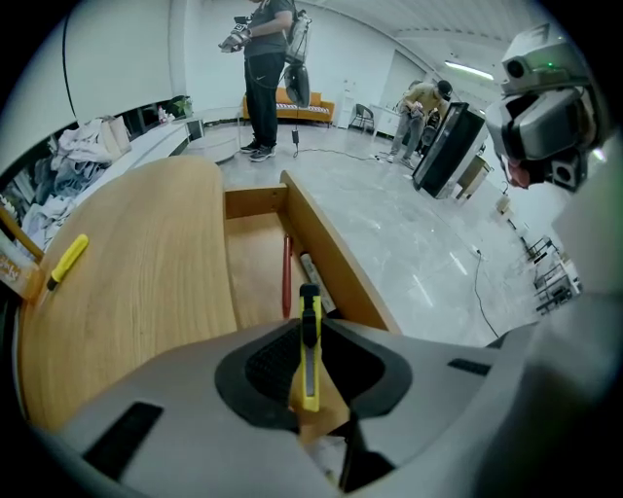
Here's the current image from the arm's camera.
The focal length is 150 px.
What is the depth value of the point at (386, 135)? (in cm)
About 307.1 centimetres
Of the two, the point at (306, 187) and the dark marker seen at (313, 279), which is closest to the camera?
The dark marker seen at (313, 279)
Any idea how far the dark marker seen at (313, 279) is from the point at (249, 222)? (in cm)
About 17.4 centimetres
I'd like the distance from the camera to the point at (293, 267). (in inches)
About 9.5 inches
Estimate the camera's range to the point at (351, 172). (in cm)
About 129.8 centimetres
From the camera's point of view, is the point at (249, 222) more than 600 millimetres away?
No
